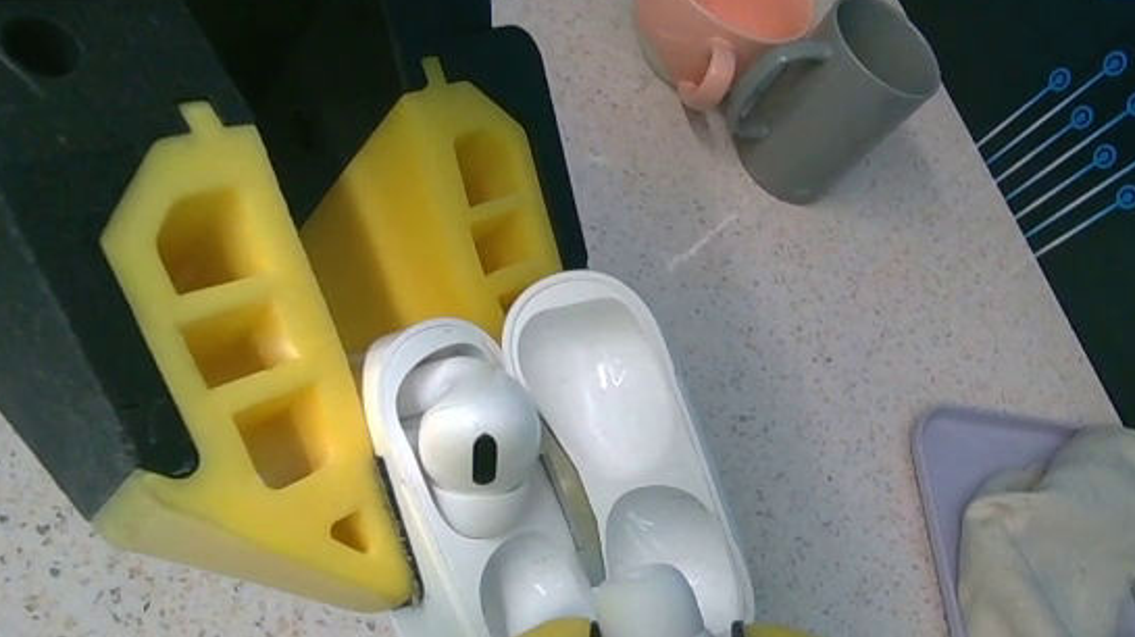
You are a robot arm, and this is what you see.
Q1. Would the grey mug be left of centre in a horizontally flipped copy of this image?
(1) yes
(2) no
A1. (1)

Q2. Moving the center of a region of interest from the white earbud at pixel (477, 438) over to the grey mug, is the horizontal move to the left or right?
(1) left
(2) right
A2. (2)

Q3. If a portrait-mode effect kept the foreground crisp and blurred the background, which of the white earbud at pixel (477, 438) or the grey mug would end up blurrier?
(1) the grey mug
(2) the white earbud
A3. (1)

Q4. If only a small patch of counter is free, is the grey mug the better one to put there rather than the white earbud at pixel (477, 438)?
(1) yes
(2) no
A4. (2)

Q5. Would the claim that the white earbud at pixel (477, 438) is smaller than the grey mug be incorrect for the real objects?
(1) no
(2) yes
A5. (1)

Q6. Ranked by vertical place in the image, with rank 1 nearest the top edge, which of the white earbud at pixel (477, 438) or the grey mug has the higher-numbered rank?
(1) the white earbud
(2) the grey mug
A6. (1)

